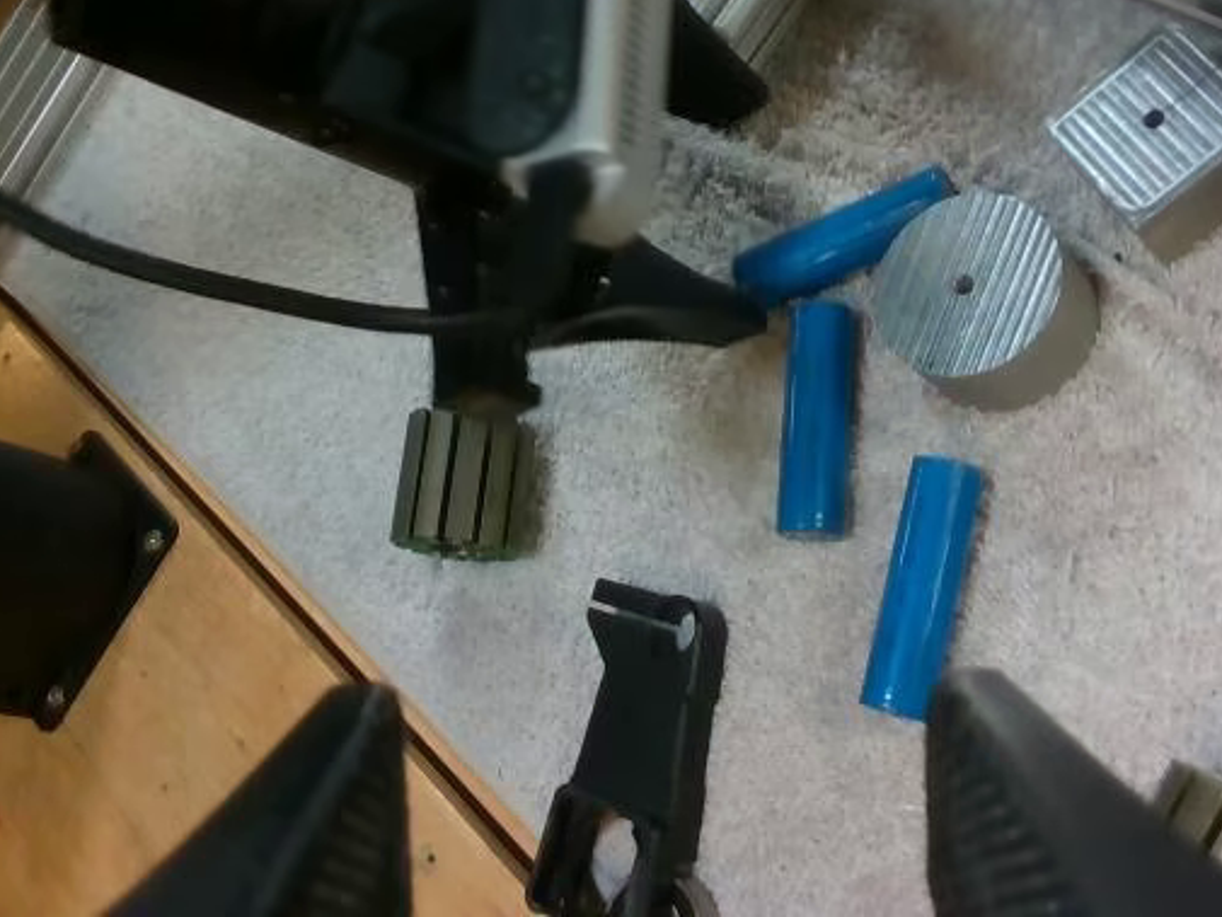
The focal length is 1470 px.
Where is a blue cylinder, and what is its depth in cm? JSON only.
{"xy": [930, 552], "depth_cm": 35.9}
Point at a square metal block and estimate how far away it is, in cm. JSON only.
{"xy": [1172, 141], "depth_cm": 34.4}
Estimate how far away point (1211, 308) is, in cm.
35.4
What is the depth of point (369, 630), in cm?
48.3
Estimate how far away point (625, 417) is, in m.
0.45
